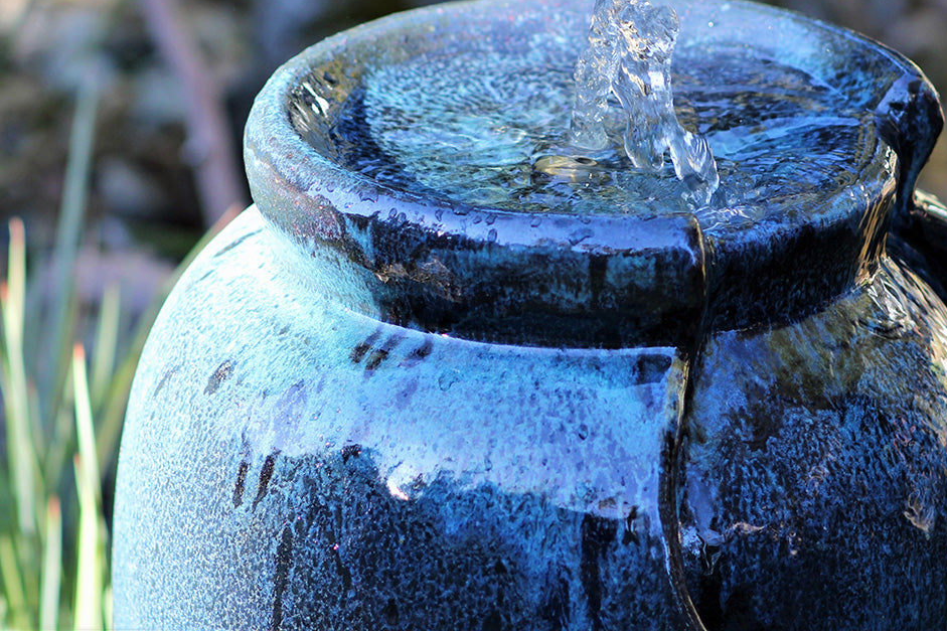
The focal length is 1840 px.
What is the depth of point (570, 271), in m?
0.609
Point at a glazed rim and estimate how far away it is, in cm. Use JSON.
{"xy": [561, 247], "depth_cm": 60.8}
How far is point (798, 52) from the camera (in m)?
0.748
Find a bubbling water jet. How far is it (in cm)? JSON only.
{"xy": [636, 83], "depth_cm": 68.0}
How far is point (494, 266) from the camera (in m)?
0.611
